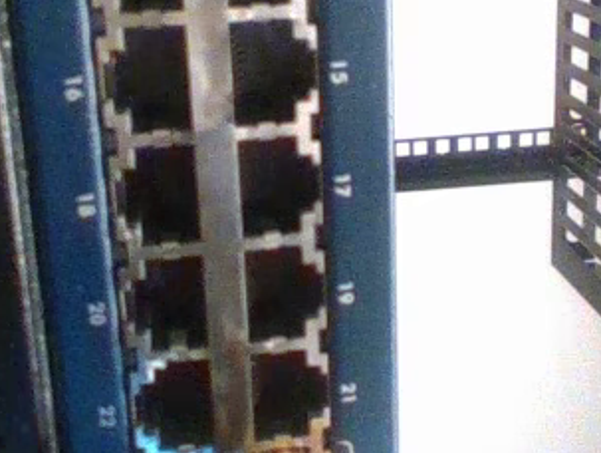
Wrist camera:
Say how much deeper pixel (504, 322) sits than the blue switch seen at (361, 175). [metres] Number only.

2.45

Is pixel (60, 36) farther from the camera than pixel (502, 50)? Write 1 for yes and 0 for no.

0

At what distance from the camera does pixel (439, 299) appear (metres)? Number only.

2.56

In this image, which is closer: pixel (147, 233) or pixel (520, 52)?

pixel (147, 233)

Measure pixel (520, 52) to the blue switch seen at (361, 175), straight line. [metres] Number only.

1.33

How far is pixel (431, 62) from me, looking through this camera (metres)? Number only.

1.42

Next, the distance between pixel (60, 36) and pixel (431, 62). [metres] Number only.

1.30

